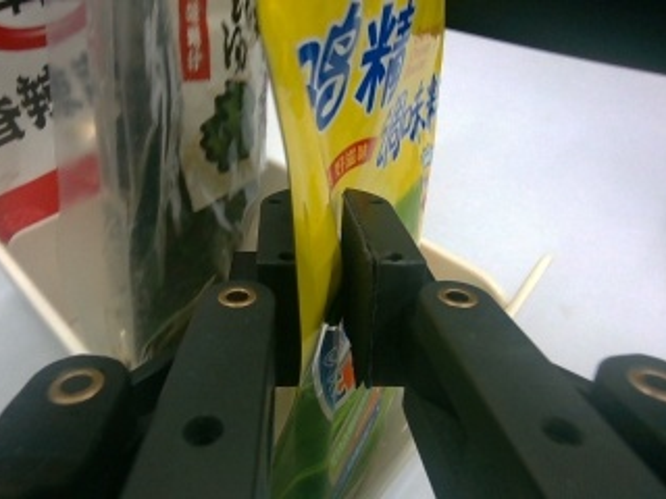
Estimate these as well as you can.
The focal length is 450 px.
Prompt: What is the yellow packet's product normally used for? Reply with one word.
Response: Seasoning

Prompt: What's the z-distance of the bagged packet at (7,115) from the camera (mm)? Use a full sentence.
Response: The estimated depth of the bagged packet at (7,115) from the camera is 194 mm.

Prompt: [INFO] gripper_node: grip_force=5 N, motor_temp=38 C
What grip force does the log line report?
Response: The log line reports a grip force of 5 N.

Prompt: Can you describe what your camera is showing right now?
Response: My black gripper is closed around a yellow packet with blue Chinese lettering, with other packaged goods beside it in a light-coloured container on a pale surface.

